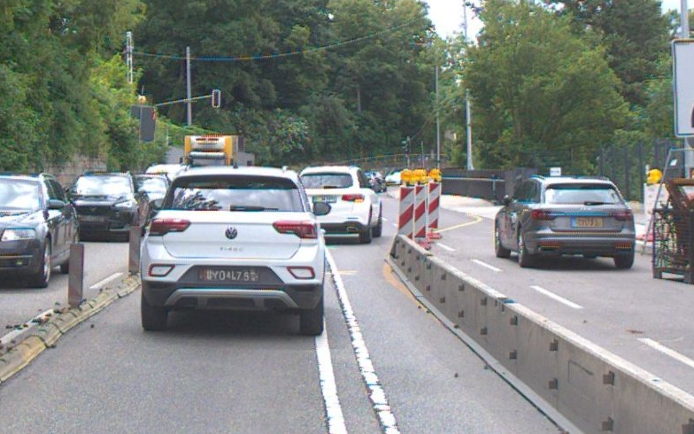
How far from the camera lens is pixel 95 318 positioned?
1481 cm

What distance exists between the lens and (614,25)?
258 ft

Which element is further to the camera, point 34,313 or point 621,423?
point 34,313

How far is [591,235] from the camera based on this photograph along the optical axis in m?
23.0

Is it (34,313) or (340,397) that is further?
(34,313)

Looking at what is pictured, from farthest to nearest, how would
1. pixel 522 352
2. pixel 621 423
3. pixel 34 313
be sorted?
pixel 34 313, pixel 522 352, pixel 621 423

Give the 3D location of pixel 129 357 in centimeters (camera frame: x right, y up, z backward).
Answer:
(-181, -112, -1185)

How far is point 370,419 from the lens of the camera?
921 centimetres

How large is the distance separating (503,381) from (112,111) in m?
53.8

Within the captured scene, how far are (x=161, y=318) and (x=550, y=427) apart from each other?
5098mm

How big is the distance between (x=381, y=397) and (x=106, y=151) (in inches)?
1997

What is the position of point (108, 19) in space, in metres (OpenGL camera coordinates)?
(-8.26, 6.53, -48.92)

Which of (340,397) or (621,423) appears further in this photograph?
(340,397)

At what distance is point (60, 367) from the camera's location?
36.5 feet

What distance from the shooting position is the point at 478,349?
42.1 ft

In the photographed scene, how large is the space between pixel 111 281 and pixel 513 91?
44.2 metres

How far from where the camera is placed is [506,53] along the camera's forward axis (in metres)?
61.1

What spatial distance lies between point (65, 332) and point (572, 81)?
4929 centimetres

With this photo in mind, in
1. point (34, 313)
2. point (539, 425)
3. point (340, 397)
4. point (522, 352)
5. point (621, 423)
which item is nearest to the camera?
point (621, 423)

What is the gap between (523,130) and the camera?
6314 centimetres

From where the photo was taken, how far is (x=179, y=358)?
1196 centimetres

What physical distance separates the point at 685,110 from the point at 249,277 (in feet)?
47.4

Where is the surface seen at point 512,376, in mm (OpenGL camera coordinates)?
(1255, -1164, -11220)
